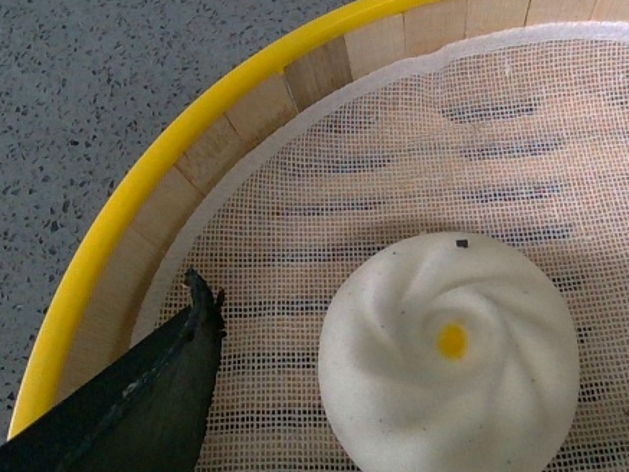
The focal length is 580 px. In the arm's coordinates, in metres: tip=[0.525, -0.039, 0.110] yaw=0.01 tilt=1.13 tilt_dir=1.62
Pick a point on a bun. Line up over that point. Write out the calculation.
Bun: pixel (448, 367)
Spot straight below the gripper: (450, 333)
Offset right in the image ≈ 0.000 m
Offset up in the image ≈ -0.006 m
Image right, in the arm's axes = (cos(yaw), sin(yaw)) = (cos(0.01), sin(0.01)) = (1.000, 0.010)
Image up, in the arm's axes = (-sin(yaw), cos(yaw)) = (-0.010, 1.000)
Move = offset right × image right + offset up × image up = 0.000 × (1.000, 0.010) + (-0.006) × (-0.010, 1.000) = (0.000, -0.006) m
Goal = tip + move = (0.525, -0.039) + (0.000, -0.006) = (0.525, -0.045) m
Distance to move = √(0.000² + (-0.006)²) = 0.006 m
Lined up already (within 0.02 m)? 0.006 < 0.02, so yes
